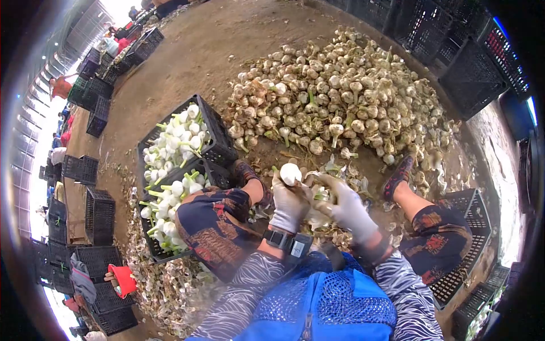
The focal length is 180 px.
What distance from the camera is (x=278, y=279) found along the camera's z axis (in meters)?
0.32

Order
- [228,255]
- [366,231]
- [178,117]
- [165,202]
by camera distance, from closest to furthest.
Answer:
[366,231]
[228,255]
[165,202]
[178,117]

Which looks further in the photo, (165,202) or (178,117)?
(178,117)

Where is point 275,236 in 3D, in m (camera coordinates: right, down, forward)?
(-0.001, 0.133, 0.334)

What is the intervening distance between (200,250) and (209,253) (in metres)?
0.02

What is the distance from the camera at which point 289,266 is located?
1.069 feet

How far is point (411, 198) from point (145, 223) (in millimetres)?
1080

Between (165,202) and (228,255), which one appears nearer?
(228,255)

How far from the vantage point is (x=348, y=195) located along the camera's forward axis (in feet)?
1.02

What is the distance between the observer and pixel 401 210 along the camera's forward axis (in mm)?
601

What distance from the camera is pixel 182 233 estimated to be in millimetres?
306

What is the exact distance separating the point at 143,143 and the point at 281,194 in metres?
0.80

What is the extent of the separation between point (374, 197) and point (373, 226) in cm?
40.8

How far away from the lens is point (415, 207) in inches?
16.39

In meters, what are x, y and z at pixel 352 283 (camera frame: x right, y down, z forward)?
(0.141, 0.205, 0.248)

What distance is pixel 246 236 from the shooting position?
382 mm

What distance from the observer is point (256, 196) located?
64.6 cm

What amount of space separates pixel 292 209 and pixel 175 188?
45.9cm

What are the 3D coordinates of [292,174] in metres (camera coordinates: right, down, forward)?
(0.035, 0.009, 0.379)

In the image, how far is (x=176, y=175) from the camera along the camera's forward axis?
608mm

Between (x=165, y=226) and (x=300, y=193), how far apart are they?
1.612 ft

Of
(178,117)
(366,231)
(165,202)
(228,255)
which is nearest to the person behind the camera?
(366,231)
